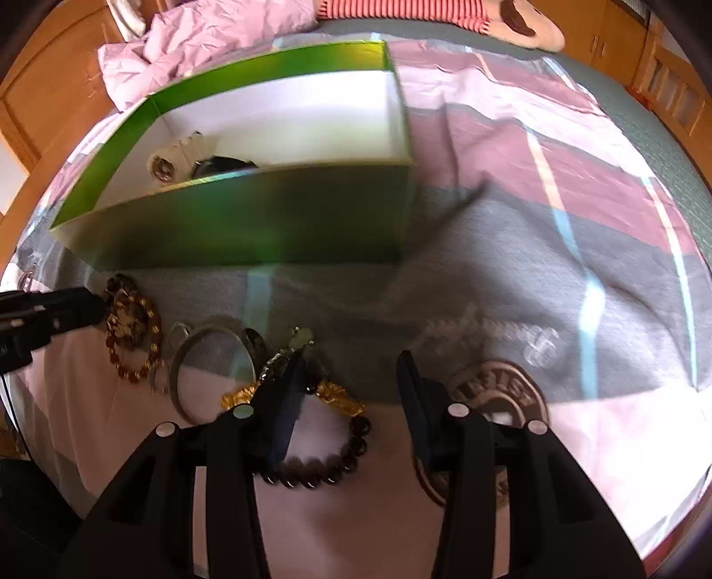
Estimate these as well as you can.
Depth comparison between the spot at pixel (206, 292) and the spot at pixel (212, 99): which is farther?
The spot at pixel (212, 99)

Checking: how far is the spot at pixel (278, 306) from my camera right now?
14.7 cm

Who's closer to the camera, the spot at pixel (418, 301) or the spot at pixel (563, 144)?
The spot at pixel (418, 301)

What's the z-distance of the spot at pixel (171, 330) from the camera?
14.9 cm

